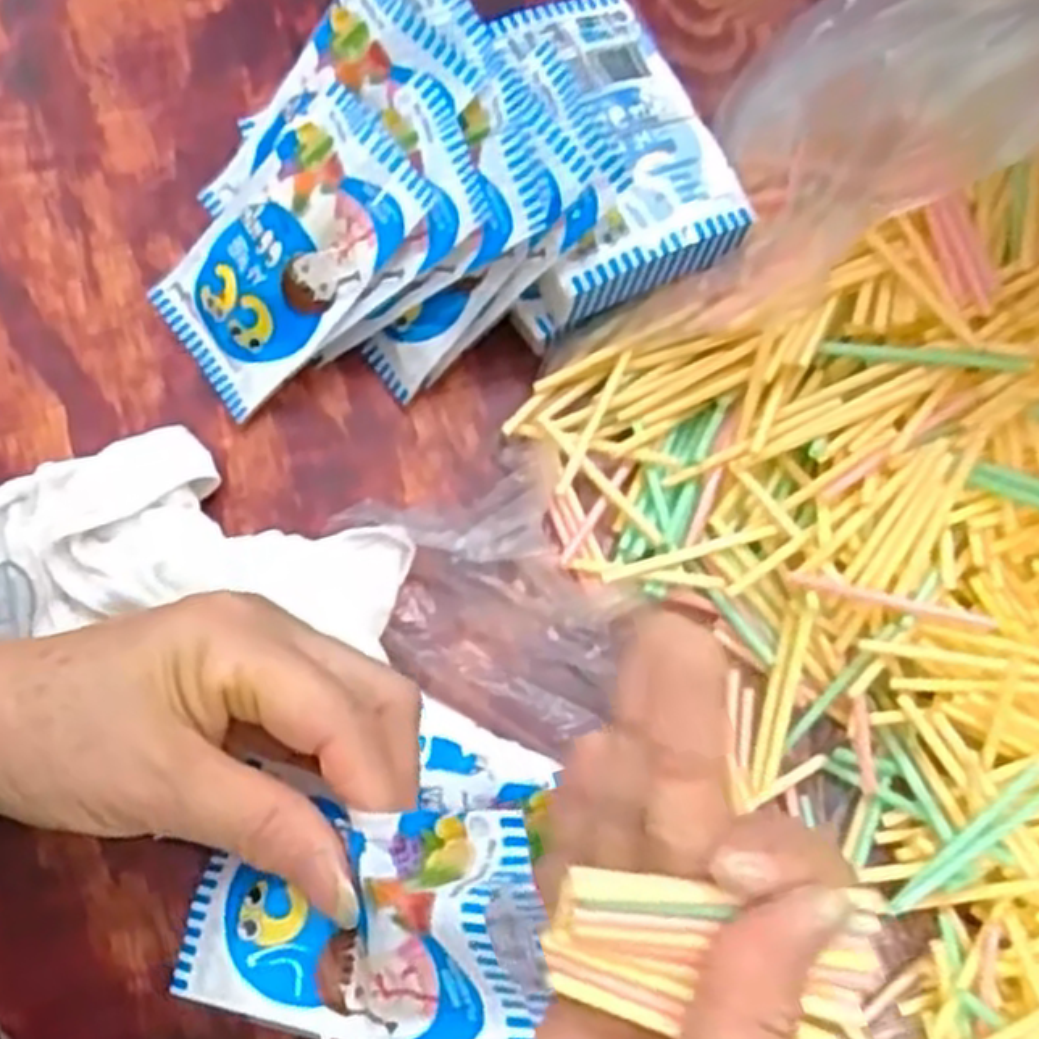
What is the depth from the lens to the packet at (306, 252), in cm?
39.4
